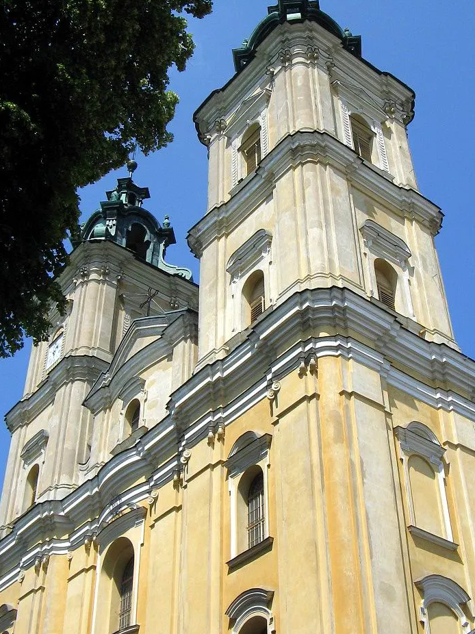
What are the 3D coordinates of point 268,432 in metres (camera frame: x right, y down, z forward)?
(0.58, 2.15, 17.67)

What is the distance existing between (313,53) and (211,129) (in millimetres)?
3872

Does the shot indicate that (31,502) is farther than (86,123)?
Yes

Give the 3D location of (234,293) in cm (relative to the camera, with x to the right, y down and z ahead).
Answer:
(-7, -54, 2159)

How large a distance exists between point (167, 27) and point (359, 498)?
791 cm

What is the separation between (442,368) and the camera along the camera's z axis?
19251 mm

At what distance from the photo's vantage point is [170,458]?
20.7 m

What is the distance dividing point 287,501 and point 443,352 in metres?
5.33

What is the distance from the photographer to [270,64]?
24981 mm

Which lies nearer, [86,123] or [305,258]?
[86,123]

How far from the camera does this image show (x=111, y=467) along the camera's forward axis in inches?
882

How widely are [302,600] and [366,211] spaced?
396 inches

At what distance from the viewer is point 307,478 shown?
15861 mm

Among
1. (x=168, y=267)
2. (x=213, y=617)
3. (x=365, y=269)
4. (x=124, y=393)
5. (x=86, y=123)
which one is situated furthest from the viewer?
(x=168, y=267)

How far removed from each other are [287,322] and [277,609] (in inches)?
211

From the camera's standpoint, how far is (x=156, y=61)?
13.4 metres

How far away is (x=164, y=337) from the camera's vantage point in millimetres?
23657

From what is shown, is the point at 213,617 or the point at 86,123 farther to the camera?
the point at 213,617

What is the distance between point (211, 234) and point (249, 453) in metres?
7.27

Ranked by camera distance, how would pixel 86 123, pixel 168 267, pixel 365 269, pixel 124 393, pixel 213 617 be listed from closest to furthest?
pixel 86 123 < pixel 213 617 < pixel 365 269 < pixel 124 393 < pixel 168 267

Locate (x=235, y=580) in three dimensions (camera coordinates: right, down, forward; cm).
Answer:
(-3, 465, 1671)

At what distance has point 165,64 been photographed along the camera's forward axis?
13545mm

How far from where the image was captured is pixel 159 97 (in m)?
13.7
